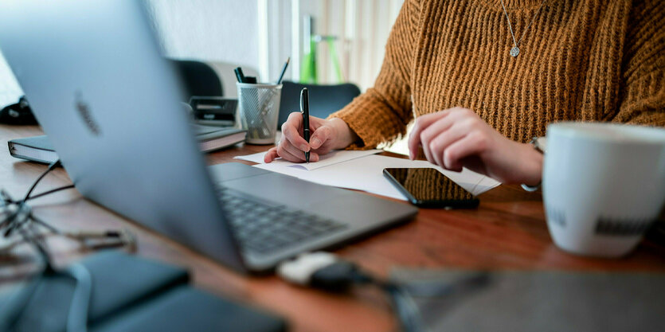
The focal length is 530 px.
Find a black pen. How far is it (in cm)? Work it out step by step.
Position in the image: (305, 118)
Opposite edges: (304, 87), (307, 162)
Span in pixels = sqrt((307 - 304)^2 + (162 - 87)^2) = 75 px
Real span: about 11.1 cm
Depth = focal length * real span / span in pixels = 530 * 11.1 / 75 = 78.4 cm
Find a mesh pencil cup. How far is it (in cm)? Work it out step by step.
Position in the image: (259, 111)
Opposite edges: (257, 84), (261, 143)
Span in pixels = sqrt((261 - 257)^2 + (143 - 84)^2) = 59 px
Real span: about 10.3 cm
Depth = focal length * real span / span in pixels = 530 * 10.3 / 59 = 92.5 cm
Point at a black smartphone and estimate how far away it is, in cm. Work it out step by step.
Position in the image: (430, 188)
Opposite edges: (383, 173), (477, 204)
Span in pixels = sqrt((477 - 383)^2 + (204 - 173)^2) = 99 px
Real span: about 11.2 cm
Depth = focal length * real span / span in pixels = 530 * 11.2 / 99 = 60.0 cm
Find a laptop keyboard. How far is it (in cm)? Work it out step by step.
Position in the image: (271, 222)
Opposite edges: (224, 209), (343, 228)
Span in pixels = sqrt((343 - 224)^2 + (228 - 209)^2) = 121 px
Real span: about 10.6 cm
Depth = focal length * real span / span in pixels = 530 * 10.6 / 121 = 46.4 cm
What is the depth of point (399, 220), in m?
0.497
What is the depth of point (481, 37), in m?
0.915
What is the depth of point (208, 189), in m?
0.369
